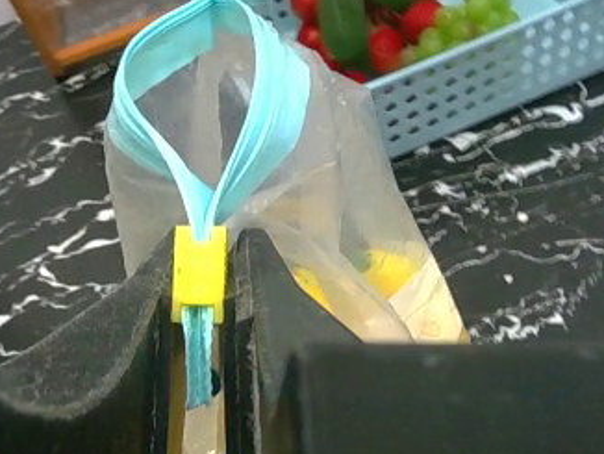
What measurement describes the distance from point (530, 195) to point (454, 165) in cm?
5.6

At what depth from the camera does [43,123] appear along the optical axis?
64.4 centimetres

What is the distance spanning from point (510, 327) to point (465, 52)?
0.173 metres

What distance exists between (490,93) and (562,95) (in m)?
0.064

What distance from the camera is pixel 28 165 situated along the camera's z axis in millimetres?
609

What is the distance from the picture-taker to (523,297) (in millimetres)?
445

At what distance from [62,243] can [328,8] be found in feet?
0.875

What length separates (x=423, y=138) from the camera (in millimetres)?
526

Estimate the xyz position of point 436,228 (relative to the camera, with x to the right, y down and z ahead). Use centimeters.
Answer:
(8.7, 0.0, 48.8)

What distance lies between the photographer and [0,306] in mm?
516

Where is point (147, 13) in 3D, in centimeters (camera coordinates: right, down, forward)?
(-15.6, -21.5, 71.3)

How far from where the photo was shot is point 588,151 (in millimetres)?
504

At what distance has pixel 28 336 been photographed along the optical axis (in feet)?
1.624

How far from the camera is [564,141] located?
0.513 meters

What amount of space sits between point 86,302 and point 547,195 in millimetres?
319

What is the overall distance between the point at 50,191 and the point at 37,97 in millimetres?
137

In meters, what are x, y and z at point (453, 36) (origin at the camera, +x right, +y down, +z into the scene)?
(0.103, -0.130, 0.495)

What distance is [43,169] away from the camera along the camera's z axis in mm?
601
